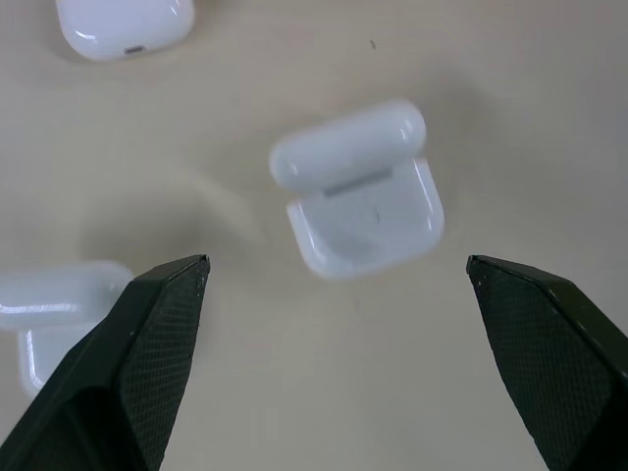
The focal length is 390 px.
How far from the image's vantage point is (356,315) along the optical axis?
0.14 metres

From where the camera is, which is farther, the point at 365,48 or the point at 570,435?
the point at 365,48

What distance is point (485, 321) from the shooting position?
93 mm

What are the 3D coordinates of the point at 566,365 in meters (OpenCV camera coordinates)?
(0.044, 0.022, 0.066)

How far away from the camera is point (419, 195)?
0.13 m

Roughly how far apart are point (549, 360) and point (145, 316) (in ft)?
0.24

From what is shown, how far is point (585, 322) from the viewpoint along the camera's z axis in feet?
0.21

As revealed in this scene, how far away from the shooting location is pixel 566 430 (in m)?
0.07

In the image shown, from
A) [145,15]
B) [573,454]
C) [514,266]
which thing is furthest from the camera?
[145,15]

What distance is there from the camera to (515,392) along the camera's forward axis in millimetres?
79

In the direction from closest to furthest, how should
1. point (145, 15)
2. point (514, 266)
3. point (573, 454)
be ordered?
point (573, 454)
point (514, 266)
point (145, 15)

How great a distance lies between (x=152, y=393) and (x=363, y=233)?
89 millimetres

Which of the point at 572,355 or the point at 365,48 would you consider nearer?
the point at 572,355

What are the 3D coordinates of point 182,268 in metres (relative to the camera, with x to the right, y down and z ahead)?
(-0.028, 0.007, 0.084)

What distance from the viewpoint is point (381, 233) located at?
0.14m

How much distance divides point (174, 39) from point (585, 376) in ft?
0.51

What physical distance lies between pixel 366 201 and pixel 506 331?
0.07 meters

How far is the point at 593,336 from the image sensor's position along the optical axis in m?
0.06

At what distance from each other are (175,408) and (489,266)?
0.08m

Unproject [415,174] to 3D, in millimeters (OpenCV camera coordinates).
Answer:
(36, -22, 135)

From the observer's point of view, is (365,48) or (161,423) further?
(365,48)

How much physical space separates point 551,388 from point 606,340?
0.045ft

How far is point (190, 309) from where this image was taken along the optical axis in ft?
0.28
